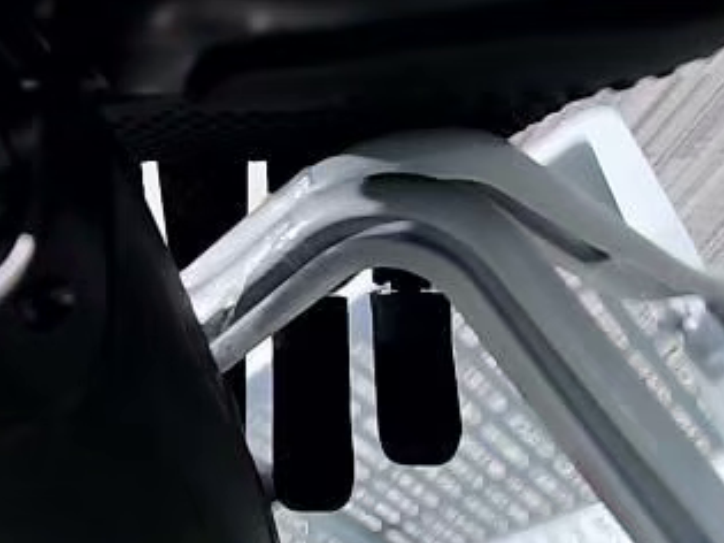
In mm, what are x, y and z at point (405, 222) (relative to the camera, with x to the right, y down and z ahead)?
(4, -5, 79)

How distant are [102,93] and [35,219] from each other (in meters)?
0.012

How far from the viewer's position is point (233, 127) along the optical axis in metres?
0.070

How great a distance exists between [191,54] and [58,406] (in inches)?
1.11

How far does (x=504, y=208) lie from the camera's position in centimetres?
8.2

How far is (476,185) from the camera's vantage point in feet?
0.264

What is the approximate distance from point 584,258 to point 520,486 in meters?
0.368

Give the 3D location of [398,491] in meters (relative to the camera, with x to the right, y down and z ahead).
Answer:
(0.024, 0.142, 0.443)

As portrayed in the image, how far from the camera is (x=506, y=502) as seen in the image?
45.1 centimetres

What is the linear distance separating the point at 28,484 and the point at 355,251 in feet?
0.142

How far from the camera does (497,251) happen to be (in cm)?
8.2

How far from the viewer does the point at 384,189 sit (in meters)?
0.079

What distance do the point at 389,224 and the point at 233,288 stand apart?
2.0 centimetres

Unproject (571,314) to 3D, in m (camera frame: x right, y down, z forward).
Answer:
(0.026, 0.006, 0.093)

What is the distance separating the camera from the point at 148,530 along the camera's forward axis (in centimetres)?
5.9

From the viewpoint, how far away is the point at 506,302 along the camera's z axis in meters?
0.086

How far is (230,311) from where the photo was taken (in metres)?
0.083
